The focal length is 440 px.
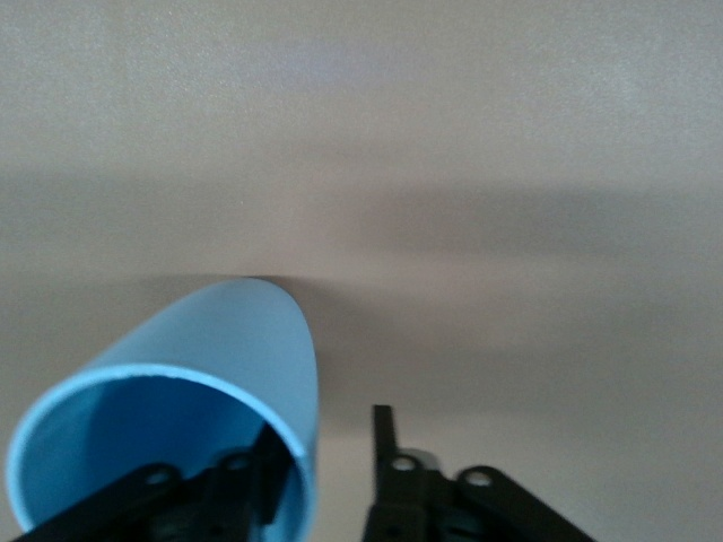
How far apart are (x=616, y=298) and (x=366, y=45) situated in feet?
0.52

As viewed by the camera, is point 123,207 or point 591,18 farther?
point 123,207

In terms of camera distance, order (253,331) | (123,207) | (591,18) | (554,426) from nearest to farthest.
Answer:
(253,331), (591,18), (123,207), (554,426)

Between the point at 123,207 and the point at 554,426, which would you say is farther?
the point at 554,426

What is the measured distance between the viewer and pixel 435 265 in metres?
0.20

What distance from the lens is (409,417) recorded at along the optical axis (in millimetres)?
224

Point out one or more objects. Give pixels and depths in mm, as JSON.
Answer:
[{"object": "cup", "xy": [233, 346], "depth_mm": 126}]

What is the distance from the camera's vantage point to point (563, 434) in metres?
0.23

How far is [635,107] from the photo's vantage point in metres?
0.18

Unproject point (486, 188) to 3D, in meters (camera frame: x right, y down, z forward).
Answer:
(0.053, -0.037, 0.189)

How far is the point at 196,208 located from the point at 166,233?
18mm

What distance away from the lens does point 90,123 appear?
18.0cm

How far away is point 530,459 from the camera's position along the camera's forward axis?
0.23m

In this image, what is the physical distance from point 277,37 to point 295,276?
3.89 inches

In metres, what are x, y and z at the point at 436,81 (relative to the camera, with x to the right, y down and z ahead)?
(0.029, -0.077, 0.176)

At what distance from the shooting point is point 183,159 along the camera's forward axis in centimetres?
18.5

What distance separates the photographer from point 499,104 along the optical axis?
7.04 inches

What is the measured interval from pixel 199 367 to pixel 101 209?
12.3 cm
